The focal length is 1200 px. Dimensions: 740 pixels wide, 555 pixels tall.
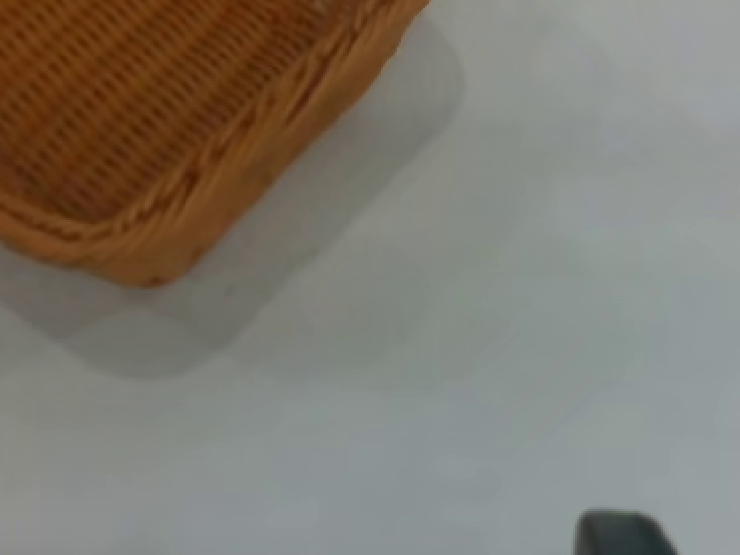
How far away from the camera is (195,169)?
0.367 metres

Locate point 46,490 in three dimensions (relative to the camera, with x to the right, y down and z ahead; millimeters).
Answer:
(-113, 75, 419)

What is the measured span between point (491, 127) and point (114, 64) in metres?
0.154

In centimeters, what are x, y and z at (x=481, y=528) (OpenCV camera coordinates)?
(3.8, 8.7, 41.7)

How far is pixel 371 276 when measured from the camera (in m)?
0.459

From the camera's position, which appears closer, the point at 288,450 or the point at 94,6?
the point at 288,450

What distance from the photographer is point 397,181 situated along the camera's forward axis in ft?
1.569

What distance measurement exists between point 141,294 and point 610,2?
234 millimetres

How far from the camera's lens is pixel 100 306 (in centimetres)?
45.1

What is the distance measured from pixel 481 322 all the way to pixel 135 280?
0.129 m

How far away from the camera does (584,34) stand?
0.512 metres

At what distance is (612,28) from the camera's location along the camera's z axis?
1.683ft

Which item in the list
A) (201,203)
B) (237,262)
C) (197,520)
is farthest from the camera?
(237,262)

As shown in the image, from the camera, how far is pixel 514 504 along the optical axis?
1.382ft

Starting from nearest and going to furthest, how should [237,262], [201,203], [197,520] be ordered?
1. [201,203]
2. [197,520]
3. [237,262]

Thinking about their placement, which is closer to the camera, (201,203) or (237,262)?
(201,203)

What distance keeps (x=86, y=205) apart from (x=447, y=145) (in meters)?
0.144

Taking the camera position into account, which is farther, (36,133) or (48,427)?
(36,133)

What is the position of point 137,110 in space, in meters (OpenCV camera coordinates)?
(-0.091, -0.066, 0.474)

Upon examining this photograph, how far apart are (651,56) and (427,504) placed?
21.5 centimetres

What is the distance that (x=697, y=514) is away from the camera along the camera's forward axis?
0.422m

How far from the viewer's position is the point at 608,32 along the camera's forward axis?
1.681 ft

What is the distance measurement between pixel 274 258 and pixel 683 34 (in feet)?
0.652
